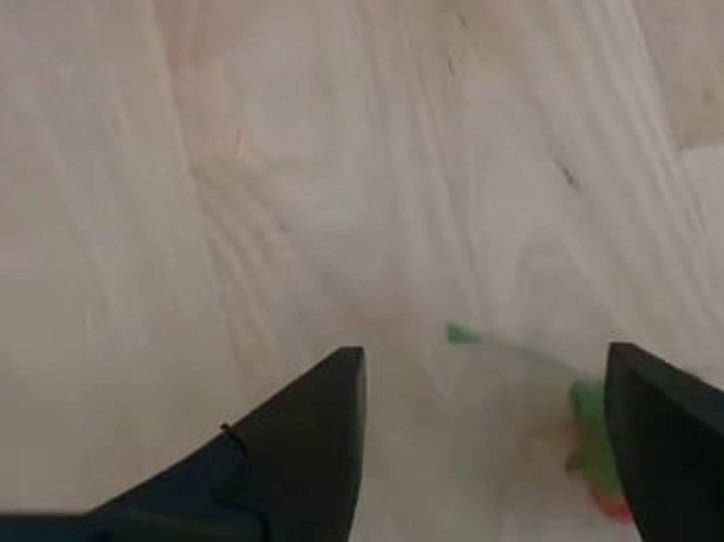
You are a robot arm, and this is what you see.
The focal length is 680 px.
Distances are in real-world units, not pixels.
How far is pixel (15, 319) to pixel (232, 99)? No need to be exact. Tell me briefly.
Between pixel (15, 319) and pixel (232, 99), the distance is 55 millimeters.
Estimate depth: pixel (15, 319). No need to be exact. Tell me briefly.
The depth of pixel (15, 319) is 124 millimeters.
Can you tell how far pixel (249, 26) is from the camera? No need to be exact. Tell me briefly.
Pixel (249, 26) has a depth from the camera of 130 millimeters.
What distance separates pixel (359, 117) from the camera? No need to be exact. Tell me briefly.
Pixel (359, 117) is at a depth of 128 millimeters.
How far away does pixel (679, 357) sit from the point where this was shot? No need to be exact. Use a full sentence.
From where the picture was taken, pixel (679, 357) is about 124 millimeters away.
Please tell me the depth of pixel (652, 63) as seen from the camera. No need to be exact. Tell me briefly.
The depth at pixel (652, 63) is 130 millimeters.
